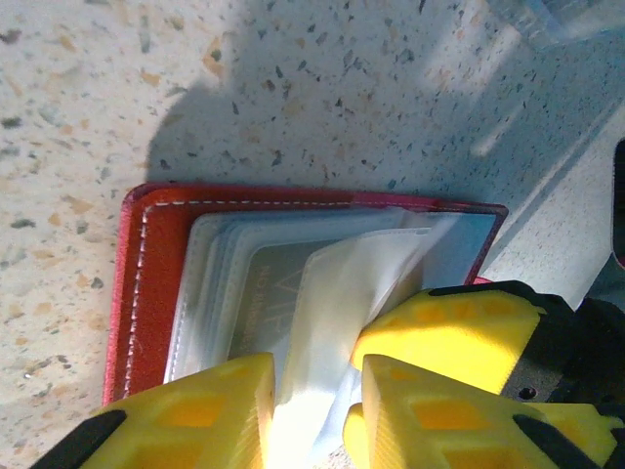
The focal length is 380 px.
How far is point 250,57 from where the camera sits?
7.1cm

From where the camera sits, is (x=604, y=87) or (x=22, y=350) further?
(x=604, y=87)

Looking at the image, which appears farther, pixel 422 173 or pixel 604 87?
pixel 604 87

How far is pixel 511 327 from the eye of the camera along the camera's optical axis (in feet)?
0.415

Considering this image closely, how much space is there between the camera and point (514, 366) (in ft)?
0.429

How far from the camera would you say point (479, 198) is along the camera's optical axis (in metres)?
0.165

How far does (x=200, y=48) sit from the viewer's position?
0.065 meters

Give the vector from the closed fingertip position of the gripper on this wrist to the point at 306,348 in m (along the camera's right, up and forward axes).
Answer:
(-0.003, 0.001, 0.017)

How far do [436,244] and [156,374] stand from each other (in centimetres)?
10.5

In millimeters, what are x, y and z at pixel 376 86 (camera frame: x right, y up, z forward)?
(16, 37, 95)

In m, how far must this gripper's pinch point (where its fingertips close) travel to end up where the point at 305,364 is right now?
0.021

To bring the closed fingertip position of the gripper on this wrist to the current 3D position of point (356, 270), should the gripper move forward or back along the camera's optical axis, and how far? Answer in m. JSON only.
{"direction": "forward", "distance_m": 0.020}

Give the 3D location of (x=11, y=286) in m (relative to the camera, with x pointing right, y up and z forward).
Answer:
(-0.050, -0.009, 0.063)

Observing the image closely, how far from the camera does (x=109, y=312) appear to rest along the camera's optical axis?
7.6 cm

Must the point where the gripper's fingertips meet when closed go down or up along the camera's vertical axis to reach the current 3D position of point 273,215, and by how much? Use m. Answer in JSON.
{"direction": "up", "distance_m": 0.038}

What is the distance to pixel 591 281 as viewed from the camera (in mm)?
517

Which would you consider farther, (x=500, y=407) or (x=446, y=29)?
(x=446, y=29)

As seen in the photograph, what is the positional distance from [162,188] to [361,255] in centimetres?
6.2

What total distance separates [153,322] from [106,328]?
0.010 m

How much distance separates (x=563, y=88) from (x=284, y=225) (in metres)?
0.160

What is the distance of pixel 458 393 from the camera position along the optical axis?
0.069 meters

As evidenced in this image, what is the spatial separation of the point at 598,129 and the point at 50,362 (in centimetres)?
28.8

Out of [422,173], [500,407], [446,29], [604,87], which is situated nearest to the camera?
[500,407]

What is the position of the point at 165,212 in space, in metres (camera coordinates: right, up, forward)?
(-0.026, 0.004, 0.068)

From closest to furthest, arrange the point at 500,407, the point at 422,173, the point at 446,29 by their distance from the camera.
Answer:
the point at 500,407, the point at 446,29, the point at 422,173

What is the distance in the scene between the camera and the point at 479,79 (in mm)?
124

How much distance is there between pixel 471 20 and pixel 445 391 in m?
0.100
